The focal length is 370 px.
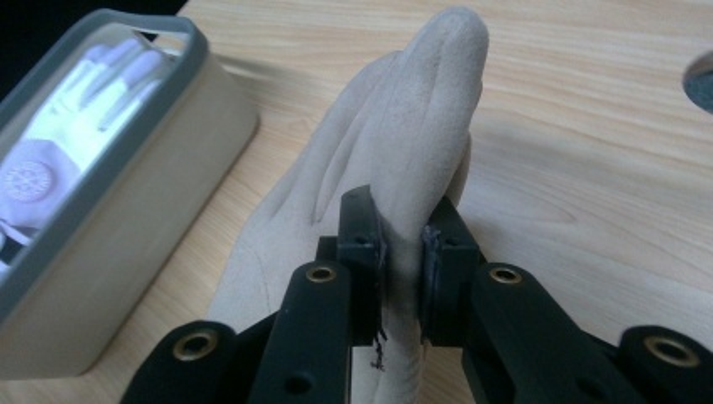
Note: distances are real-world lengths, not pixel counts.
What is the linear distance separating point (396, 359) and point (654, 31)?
245mm

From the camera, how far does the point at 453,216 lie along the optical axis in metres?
0.089

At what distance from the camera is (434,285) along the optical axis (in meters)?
0.078

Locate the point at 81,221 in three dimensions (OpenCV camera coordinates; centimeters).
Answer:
(-16.1, 1.2, 21.3)

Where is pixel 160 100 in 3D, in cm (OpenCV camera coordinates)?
(-12.1, -6.3, 22.6)

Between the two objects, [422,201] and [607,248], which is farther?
[607,248]

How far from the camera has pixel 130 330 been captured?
262 millimetres

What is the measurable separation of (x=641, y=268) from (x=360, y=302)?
15.4cm

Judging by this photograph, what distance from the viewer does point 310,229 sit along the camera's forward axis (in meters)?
0.107

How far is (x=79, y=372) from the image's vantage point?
9.99 inches

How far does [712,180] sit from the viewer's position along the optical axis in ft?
0.555

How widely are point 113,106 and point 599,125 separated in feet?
1.073

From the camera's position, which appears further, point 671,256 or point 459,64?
point 671,256

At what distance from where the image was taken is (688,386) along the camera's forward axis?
4.9 cm

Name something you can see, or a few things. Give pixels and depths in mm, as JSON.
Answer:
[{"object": "beige glove", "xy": [404, 142], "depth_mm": 89}, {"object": "grey bin", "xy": [116, 228], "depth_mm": 234}]

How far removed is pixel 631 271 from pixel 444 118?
0.465ft

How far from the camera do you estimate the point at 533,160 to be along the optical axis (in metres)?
0.206

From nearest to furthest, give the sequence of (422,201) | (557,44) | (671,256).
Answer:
(422,201) → (671,256) → (557,44)
